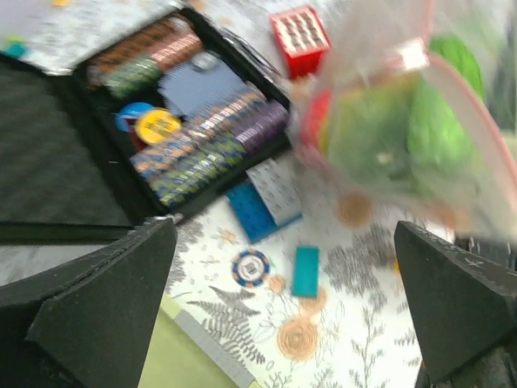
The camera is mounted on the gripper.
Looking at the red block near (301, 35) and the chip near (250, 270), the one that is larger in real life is the red block.
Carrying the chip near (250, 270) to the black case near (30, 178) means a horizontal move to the left in the frame.
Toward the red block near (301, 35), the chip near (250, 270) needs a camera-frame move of 5.8 cm to the right, 29.5 cm up and 11.6 cm forward.
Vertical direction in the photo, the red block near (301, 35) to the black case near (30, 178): down.
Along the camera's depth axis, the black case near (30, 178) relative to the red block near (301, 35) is closer.
